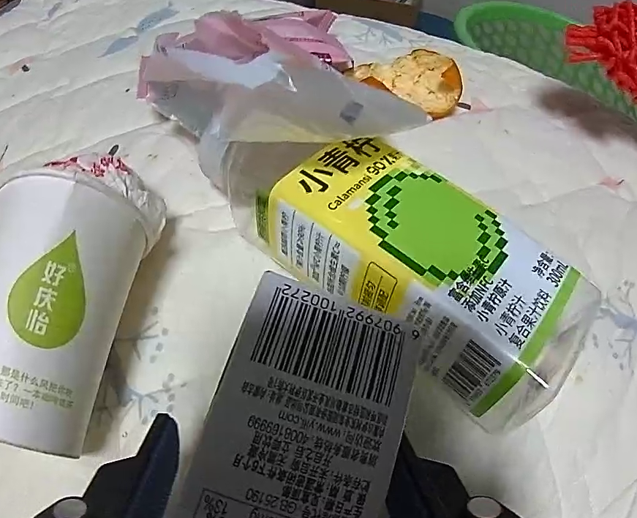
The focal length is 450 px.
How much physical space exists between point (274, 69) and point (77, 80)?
235 millimetres

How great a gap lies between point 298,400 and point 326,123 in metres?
0.079

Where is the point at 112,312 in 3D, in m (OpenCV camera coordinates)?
(-0.066, 0.016, 0.133)

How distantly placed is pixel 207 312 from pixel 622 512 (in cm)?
18.5

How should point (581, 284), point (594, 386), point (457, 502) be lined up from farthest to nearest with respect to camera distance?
point (594, 386) → point (581, 284) → point (457, 502)

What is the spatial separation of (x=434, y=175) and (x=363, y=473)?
0.355ft

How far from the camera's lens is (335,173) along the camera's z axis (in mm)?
152

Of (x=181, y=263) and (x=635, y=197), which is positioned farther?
(x=635, y=197)

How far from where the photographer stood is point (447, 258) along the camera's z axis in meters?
0.133

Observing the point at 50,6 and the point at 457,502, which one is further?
the point at 50,6

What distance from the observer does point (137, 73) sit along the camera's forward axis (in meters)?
0.276

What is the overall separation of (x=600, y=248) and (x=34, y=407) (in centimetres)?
24.4

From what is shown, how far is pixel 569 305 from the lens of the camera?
12.4cm

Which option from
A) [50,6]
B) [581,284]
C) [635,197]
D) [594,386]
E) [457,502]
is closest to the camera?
[457,502]

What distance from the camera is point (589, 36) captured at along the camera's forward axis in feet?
0.606

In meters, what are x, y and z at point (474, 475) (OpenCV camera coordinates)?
(0.055, 0.072, 0.136)

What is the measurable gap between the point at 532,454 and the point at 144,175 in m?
0.213

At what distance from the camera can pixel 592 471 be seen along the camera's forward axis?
0.134 metres

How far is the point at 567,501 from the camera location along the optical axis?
12.8 cm

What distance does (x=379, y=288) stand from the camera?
0.137m

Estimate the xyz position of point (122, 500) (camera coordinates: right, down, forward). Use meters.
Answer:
(-0.037, 0.046, 0.071)

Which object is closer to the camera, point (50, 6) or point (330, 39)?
point (330, 39)

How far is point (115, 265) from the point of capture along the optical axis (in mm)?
132
